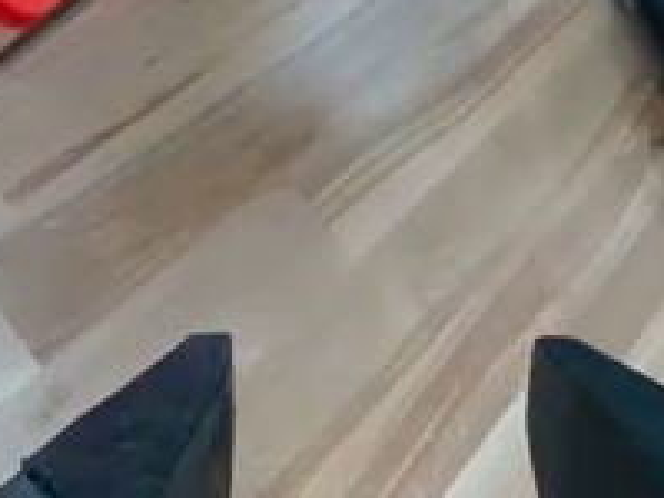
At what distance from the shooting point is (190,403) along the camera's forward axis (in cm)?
8.8

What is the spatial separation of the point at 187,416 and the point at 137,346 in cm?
26.1

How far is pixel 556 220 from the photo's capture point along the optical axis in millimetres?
483

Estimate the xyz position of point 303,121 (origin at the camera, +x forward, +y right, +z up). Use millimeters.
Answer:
(403, -11, 48)

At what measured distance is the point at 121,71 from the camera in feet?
1.169

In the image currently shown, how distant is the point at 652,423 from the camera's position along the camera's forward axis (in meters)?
0.085

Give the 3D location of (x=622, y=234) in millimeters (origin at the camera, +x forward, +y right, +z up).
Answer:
(510, 136, 7)

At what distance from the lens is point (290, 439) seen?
0.369m

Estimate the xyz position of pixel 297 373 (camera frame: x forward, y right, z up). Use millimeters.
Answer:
(377, -13, -43)

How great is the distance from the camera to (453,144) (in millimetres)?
450

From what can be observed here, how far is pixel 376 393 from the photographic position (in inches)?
15.67

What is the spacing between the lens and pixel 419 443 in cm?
40.6

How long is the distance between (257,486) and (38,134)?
135 millimetres

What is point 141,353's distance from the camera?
34.1 cm

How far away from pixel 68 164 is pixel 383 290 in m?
0.132
